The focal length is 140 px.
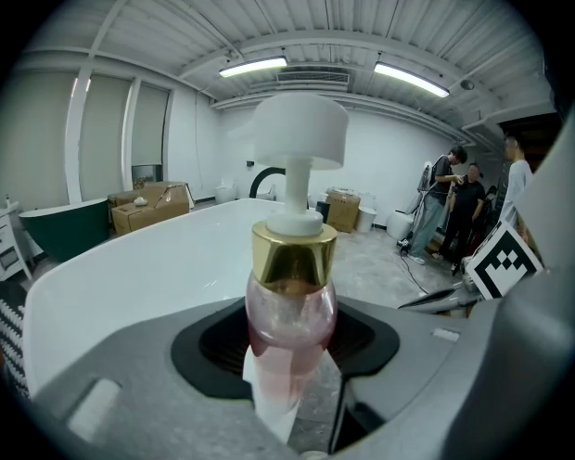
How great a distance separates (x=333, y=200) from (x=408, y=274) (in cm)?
160.4

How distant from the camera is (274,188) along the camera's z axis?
10.429 feet

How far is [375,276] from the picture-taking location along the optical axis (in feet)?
4.348

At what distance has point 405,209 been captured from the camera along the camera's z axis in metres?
2.692

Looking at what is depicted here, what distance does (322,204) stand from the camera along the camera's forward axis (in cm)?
28.8

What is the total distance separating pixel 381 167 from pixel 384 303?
285.3 centimetres

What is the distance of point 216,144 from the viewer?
10.818ft

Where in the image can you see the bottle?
(291, 318)

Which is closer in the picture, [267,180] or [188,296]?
[188,296]

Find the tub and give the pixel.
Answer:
(146, 263)

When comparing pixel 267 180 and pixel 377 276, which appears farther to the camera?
pixel 267 180

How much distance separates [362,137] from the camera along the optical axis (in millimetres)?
2506

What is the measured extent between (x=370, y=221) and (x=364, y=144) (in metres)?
1.691

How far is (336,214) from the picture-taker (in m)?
2.426

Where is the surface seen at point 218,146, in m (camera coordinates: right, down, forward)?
(-1.960, -2.364, 3.400)

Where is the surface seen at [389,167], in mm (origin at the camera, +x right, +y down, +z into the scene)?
(2253, -1369, 2534)

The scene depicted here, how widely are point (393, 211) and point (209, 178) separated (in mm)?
4668

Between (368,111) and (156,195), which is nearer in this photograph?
(156,195)

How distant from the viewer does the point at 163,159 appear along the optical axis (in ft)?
7.194
